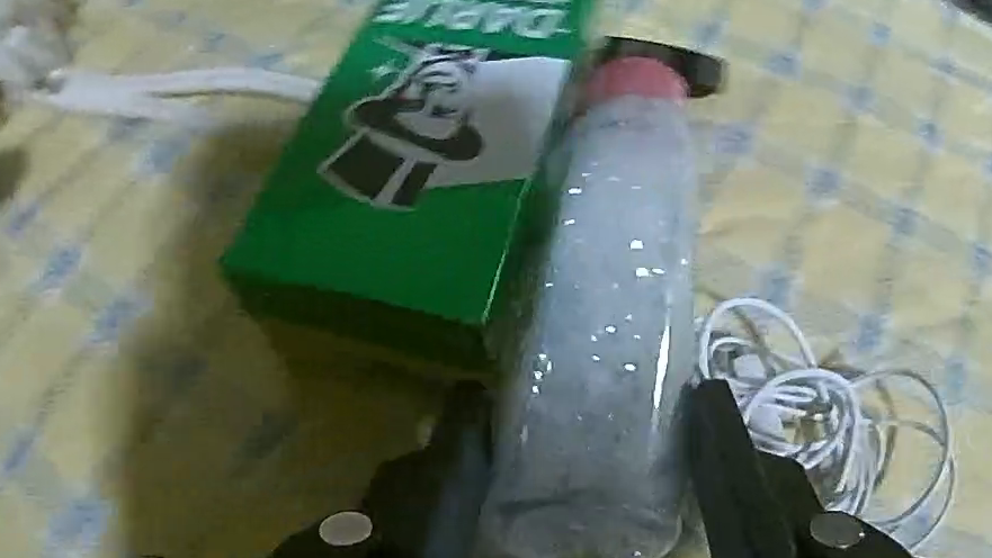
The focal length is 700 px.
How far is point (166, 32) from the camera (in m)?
0.192
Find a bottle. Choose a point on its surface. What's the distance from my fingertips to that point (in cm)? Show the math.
Where the fingertips would meet: at (592, 408), depth ≈ 12.9 cm
Bottle: at (589, 464), depth ≈ 9.3 cm
Ahead = object depth − fingertip depth = 9.3 − 12.9 = -3.6 cm
Right of the fingertips ≈ -0.1 cm
Down from the fingertips ≈ -0.2 cm
Total distance = √(ahead² + right² + down²) = √((-3.6)² + (-0.1)² + (-0.2)²) = 3.6 cm
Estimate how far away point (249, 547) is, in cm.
10.8
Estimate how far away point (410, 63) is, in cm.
13.1
